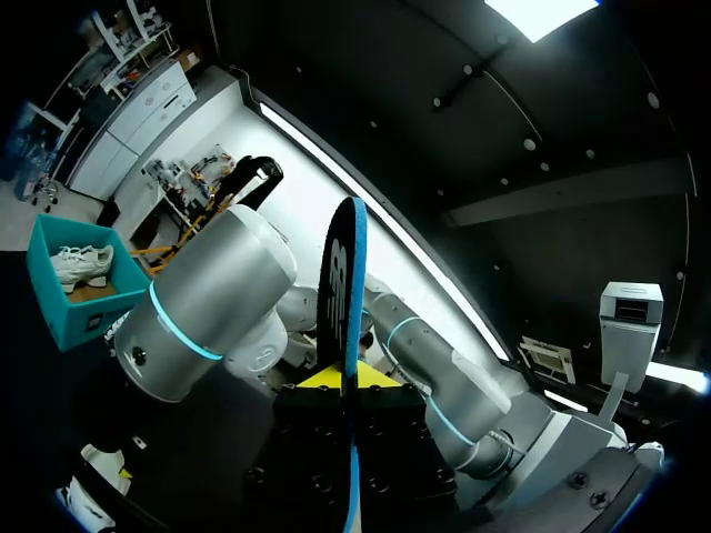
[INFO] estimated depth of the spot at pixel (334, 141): 2.8 metres
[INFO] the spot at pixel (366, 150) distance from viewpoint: 2.9 metres
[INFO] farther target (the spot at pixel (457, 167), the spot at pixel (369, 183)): the spot at pixel (369, 183)
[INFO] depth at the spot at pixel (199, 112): 2.1 metres
